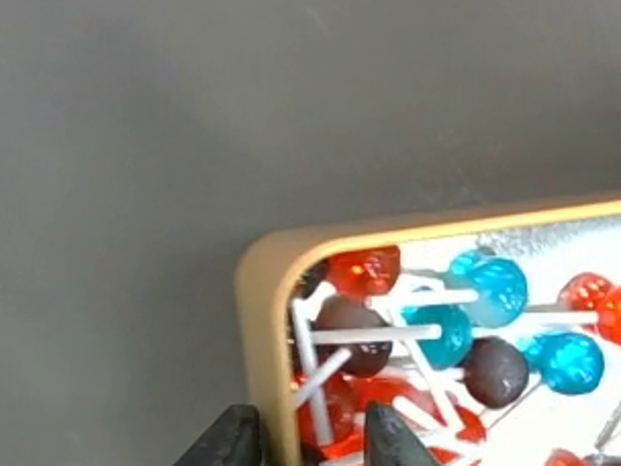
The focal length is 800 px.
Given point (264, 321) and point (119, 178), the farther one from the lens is point (119, 178).
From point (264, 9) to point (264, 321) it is 7 cm.
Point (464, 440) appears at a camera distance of 16 cm.
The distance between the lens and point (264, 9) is 17 cm.
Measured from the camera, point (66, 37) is 16 cm away.
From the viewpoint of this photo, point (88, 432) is 16 cm away.
